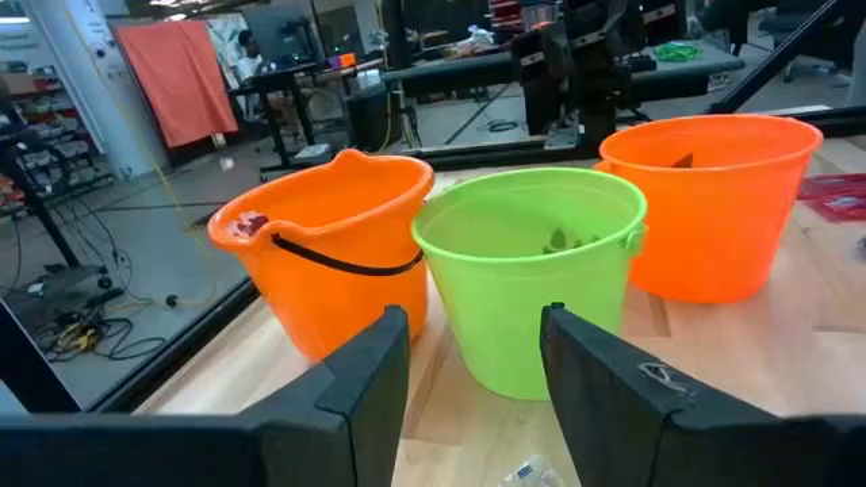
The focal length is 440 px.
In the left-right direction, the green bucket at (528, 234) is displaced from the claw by 65mm right.
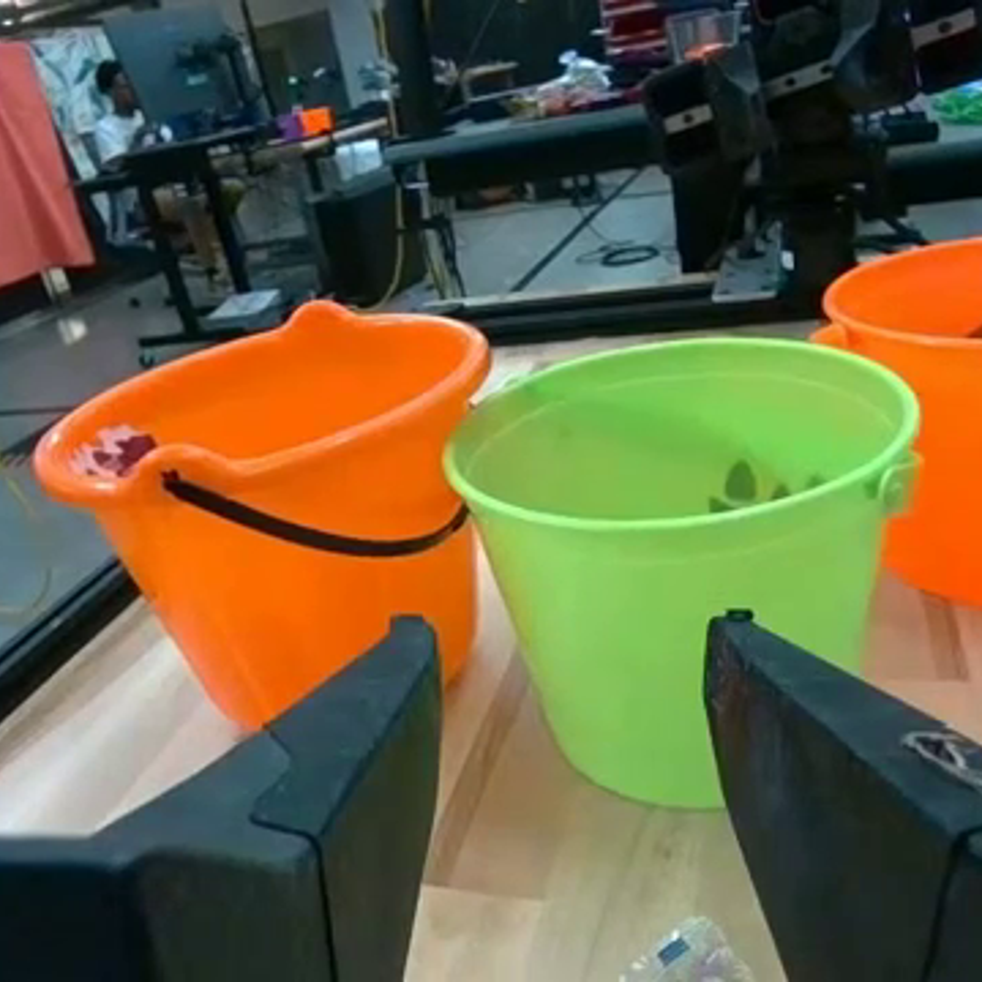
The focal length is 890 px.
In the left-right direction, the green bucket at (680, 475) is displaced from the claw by 65mm right.
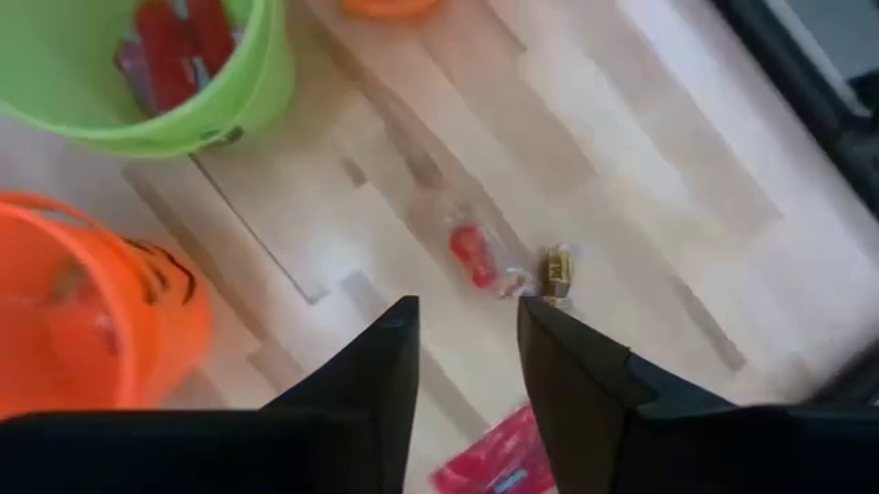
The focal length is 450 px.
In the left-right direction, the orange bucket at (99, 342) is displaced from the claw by 237mm left.
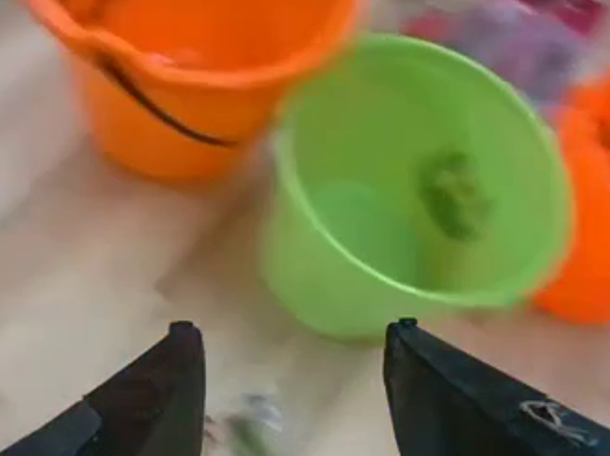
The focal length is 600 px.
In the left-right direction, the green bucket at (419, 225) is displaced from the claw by 104mm right.
